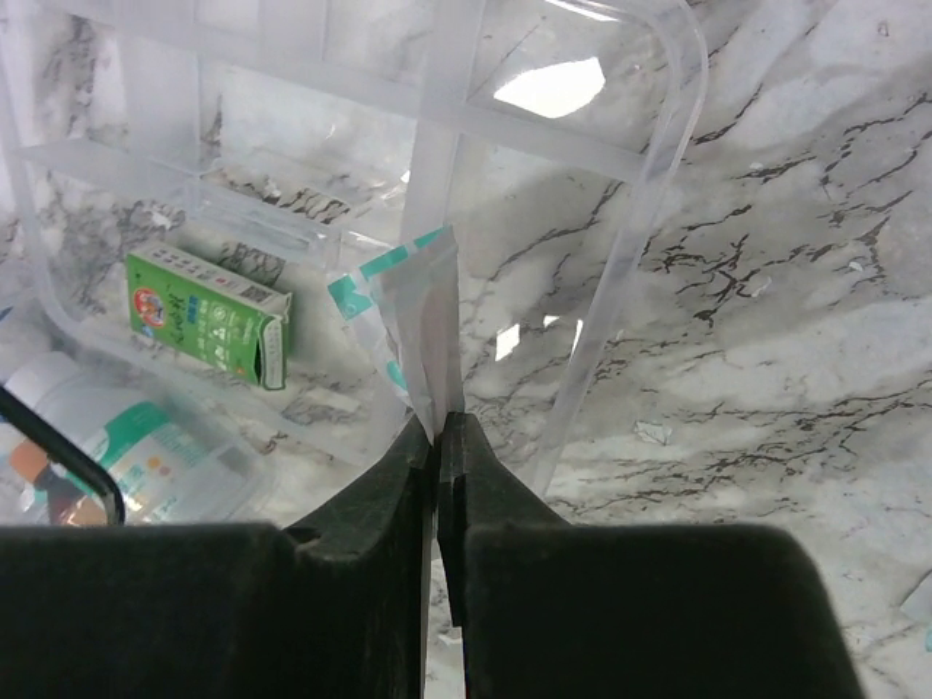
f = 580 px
the green packet located at (201, 309) length: 2.4 in
camera range to the green packet located at (201, 309): 7.7 in
the green packet located at (201, 309) aperture needed: 1.3 in
